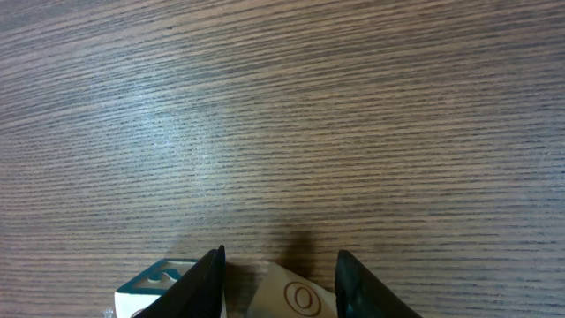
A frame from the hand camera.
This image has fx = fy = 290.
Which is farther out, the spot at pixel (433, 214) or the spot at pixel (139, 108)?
spot at pixel (139, 108)
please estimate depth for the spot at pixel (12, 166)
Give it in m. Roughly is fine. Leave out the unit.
0.14
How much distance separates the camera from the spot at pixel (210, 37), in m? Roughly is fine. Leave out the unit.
0.12
